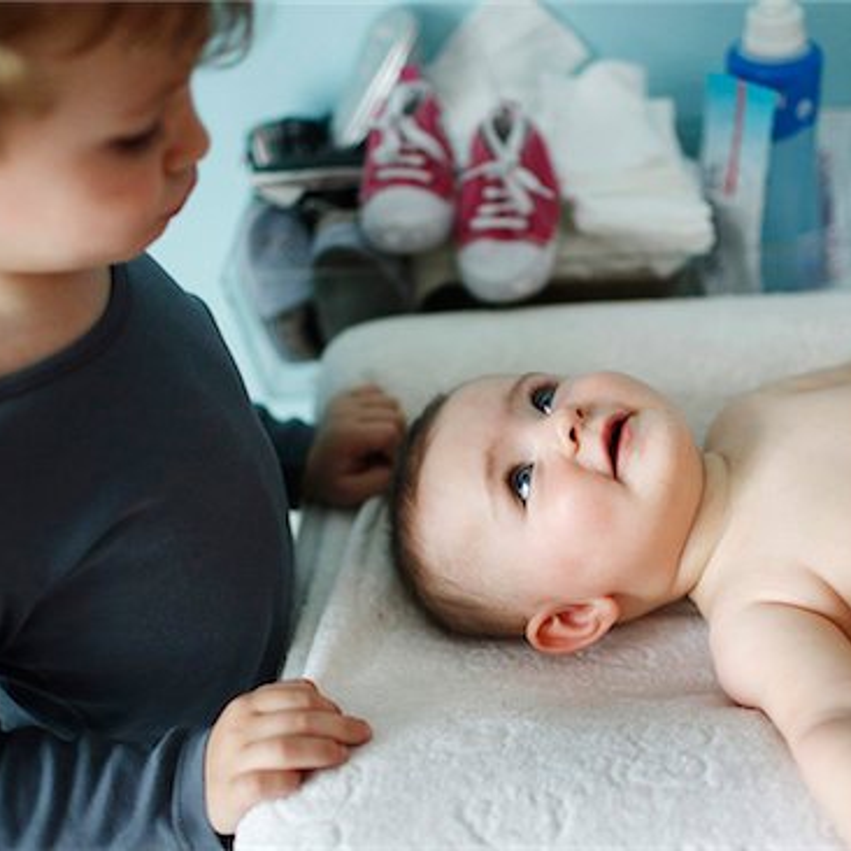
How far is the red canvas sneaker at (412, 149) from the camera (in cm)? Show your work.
Opposite edges: (407, 66), (406, 255)
Actual size parallel to the image plane ≈ 20.0 cm
Apparent size = sqrt((407 - 406)^2 + (255 - 66)^2) = 189 px
Focal length ≈ 1430 px
Depth = focal length * actual size / apparent size = 1430 * 20.0 / 189 = 151.3 cm
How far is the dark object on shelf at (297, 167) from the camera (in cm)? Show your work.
Opposite edges: (244, 161), (363, 161)
Actual size parallel to the image plane ≈ 13.0 cm
Apparent size = 363 - 244 = 119 px
Depth = focal length * actual size / apparent size = 1430 * 13.0 / 119 = 156.2 cm
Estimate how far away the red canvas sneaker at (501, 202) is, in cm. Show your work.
Opposite edges: (512, 100), (493, 304)
Actual size parallel to the image plane ≈ 21.2 cm
Apparent size = sqrt((512 - 493)^2 + (304 - 100)^2) = 205 px
Depth = focal length * actual size / apparent size = 1430 * 21.2 / 205 = 147.9 cm
